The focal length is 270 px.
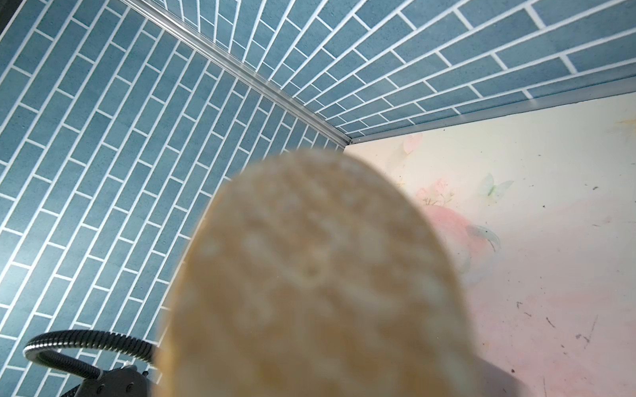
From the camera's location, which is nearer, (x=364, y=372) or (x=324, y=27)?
(x=364, y=372)

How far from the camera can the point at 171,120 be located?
728mm

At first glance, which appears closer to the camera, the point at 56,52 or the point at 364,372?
the point at 364,372

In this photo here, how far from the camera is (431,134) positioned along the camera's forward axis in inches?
21.10

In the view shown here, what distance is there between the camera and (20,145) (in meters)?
0.617

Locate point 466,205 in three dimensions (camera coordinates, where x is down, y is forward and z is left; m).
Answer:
(0.009, 0.404, -0.224)

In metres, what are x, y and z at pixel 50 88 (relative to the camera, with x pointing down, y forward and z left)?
(-0.242, 0.628, 0.629)

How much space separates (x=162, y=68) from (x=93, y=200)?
0.363 metres

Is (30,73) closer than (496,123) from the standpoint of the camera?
No

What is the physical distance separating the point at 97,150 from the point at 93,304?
371mm

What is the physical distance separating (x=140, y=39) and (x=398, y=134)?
698mm

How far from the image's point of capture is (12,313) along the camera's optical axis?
0.638 meters

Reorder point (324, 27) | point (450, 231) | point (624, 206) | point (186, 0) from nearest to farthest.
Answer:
point (624, 206) → point (450, 231) → point (324, 27) → point (186, 0)

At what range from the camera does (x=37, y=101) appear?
0.621 metres

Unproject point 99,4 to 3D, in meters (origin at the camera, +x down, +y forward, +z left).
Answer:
(-0.443, 0.645, 0.533)

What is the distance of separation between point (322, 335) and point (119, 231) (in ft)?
2.622

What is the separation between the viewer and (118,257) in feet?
2.329

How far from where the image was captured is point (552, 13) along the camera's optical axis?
0.284 m

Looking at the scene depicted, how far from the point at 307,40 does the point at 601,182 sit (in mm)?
486

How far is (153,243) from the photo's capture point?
738mm

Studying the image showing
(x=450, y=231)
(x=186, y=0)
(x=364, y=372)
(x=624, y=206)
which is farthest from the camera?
(x=186, y=0)

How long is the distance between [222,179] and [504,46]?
0.701 m

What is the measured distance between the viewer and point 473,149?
433 millimetres
